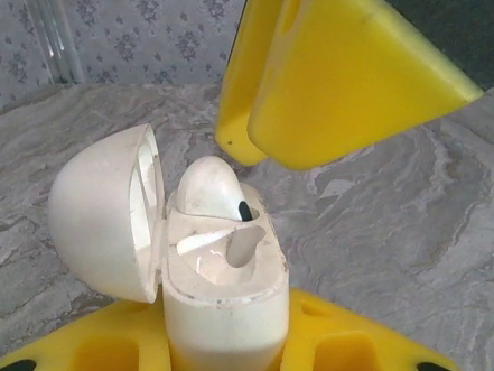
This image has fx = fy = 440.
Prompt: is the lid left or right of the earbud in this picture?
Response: left

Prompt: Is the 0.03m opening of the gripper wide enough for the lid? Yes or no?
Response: yes

